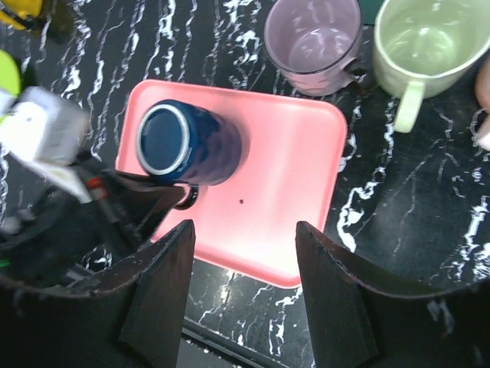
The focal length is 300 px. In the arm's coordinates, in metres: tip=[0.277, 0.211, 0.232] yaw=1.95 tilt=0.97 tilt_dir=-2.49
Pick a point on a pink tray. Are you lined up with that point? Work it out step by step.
Pink tray: at (246, 218)
Spot straight below the gripper: (314, 212)
Offset right in the image ≈ -0.085 m
Offset up in the image ≈ -0.008 m
Image right, in the arm's axes = (cos(yaw), sin(yaw)) = (cos(1.95), sin(1.95)) = (-0.370, 0.929)
Image up, in the arm's axes = (-sin(yaw), cos(yaw)) = (-0.929, -0.370)
Move = offset right × image right + offset up × image up = -0.085 × (-0.370, 0.929) + (-0.008) × (-0.929, -0.370) = (0.039, -0.076) m
Goal = tip + move = (0.277, 0.211) + (0.039, -0.076) = (0.316, 0.135) m
Distance to move = √(0.039² + (-0.076)²) = 0.085 m
Lined up (within 0.02 m)? 0.085 ≥ 0.02, so no
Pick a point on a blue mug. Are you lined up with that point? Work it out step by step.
Blue mug: at (187, 145)
Spot straight below the gripper: (314, 212)
Offset right in the image ≈ -0.095 m
Offset up in the image ≈ 0.065 m
Image right, in the arm's axes = (cos(yaw), sin(yaw)) = (cos(1.95), sin(1.95)) = (-0.370, 0.929)
Image up, in the arm's axes = (-sin(yaw), cos(yaw)) = (-0.929, -0.370)
Move = offset right × image right + offset up × image up = -0.095 × (-0.370, 0.929) + 0.065 × (-0.929, -0.370) = (-0.025, -0.112) m
Goal = tip + move = (0.277, 0.211) + (-0.025, -0.112) = (0.252, 0.099) m
Distance to move = √((-0.025)² + (-0.112)²) = 0.115 m
Lined up (within 0.02 m)? 0.115 ≥ 0.02, so no
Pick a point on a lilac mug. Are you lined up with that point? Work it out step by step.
Lilac mug: at (311, 34)
Spot straight below the gripper: (314, 212)
Offset right in the image ≈ 0.003 m
Offset up in the image ≈ 0.208 m
Image right, in the arm's axes = (cos(yaw), sin(yaw)) = (cos(1.95), sin(1.95)) = (-0.370, 0.929)
Image up, in the arm's axes = (-sin(yaw), cos(yaw)) = (-0.929, -0.370)
Move = offset right × image right + offset up × image up = 0.003 × (-0.370, 0.929) + 0.208 × (-0.929, -0.370) = (-0.194, -0.074) m
Goal = tip + move = (0.277, 0.211) + (-0.194, -0.074) = (0.083, 0.137) m
Distance to move = √((-0.194)² + (-0.074)²) = 0.208 m
Lined up (within 0.02 m)? 0.208 ≥ 0.02, so no
